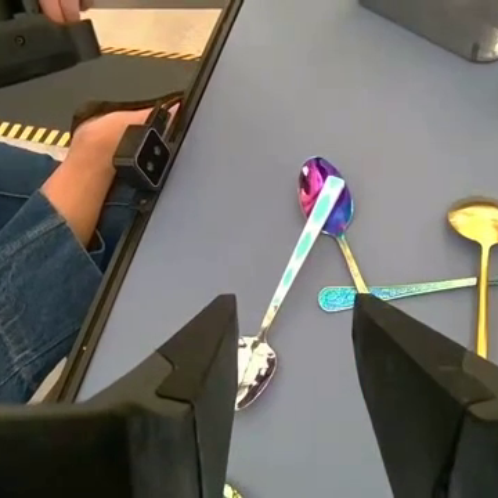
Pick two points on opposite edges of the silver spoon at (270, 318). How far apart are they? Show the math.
Real span ≈ 16.0 cm
Edges: (237, 408), (310, 214)
Span in pixels = sqrt((310 - 237)^2 + (408 - 214)^2) = 207 px
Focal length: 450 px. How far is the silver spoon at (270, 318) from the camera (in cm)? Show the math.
Distance = focal length * real span / span in pixels = 450 * 16.0 / 207 = 34.8 cm
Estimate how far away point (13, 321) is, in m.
0.40
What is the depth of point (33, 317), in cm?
40.0
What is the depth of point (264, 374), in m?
0.32
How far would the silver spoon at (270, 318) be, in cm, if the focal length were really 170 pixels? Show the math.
Distance = focal length * real span / span in pixels = 170 * 16.0 / 207 = 13.1 cm
